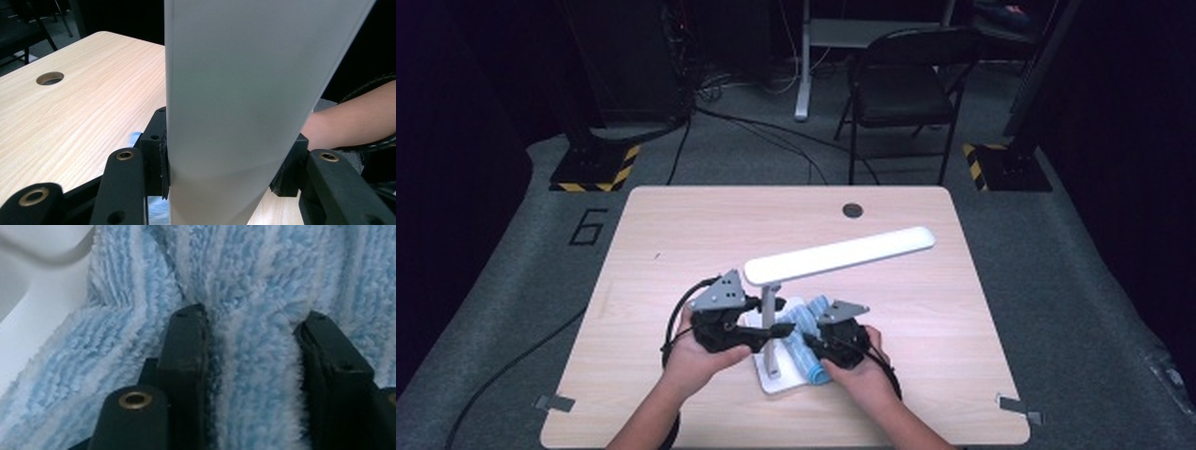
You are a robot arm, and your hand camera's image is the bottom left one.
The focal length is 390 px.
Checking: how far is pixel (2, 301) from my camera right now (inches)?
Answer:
5.5 in
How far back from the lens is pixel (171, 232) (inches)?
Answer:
3.9 in
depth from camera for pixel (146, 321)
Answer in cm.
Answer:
10.1 cm
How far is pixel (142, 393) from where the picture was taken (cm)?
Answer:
7.1 cm
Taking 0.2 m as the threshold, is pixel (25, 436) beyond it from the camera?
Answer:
No
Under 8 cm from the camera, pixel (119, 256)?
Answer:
No
